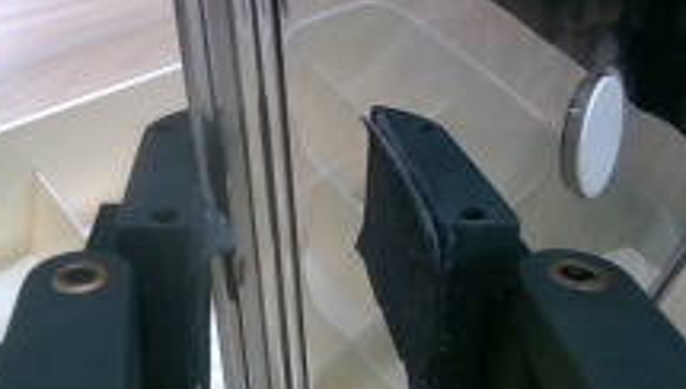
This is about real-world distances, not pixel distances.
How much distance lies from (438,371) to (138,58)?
14.20 inches

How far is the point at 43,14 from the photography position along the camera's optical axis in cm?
39.3

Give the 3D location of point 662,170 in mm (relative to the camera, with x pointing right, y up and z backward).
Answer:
(137, 12, -331)

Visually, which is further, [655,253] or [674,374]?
[655,253]

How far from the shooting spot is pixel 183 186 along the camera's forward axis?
0.084m

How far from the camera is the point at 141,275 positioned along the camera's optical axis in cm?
7.7

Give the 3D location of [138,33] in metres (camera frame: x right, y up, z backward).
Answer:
(-0.129, 0.101, -0.417)

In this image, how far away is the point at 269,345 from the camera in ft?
0.309

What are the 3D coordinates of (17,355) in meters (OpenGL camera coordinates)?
(-0.028, -0.014, -0.057)

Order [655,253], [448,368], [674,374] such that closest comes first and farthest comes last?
[674,374]
[448,368]
[655,253]

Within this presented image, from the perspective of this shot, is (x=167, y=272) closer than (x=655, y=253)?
Yes

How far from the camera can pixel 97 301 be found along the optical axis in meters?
0.065

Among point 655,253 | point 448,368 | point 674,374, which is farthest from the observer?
point 655,253

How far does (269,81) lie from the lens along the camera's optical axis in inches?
3.37

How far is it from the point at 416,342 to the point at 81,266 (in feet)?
0.131

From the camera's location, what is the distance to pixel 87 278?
0.069 m

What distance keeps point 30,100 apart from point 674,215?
31.5cm

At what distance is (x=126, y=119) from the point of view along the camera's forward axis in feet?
0.934

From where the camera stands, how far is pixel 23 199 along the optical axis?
0.863ft

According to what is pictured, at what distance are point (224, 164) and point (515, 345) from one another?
0.039 m

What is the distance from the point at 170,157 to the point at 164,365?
0.089ft

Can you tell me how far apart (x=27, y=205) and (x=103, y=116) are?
0.048 metres
